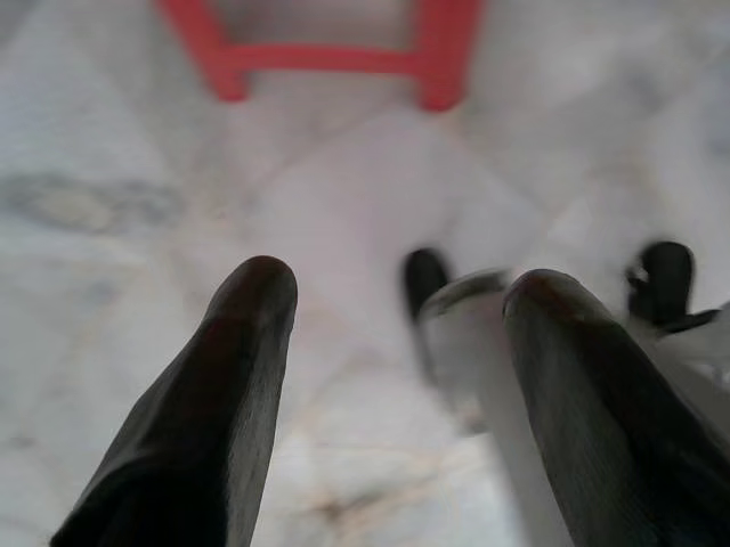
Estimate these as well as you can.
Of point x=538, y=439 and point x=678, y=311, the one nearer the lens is point x=538, y=439.
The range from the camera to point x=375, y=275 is sixty-two centimetres.
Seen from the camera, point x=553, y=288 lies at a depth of nine centimetres.
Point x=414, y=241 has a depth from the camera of sixty-one centimetres.
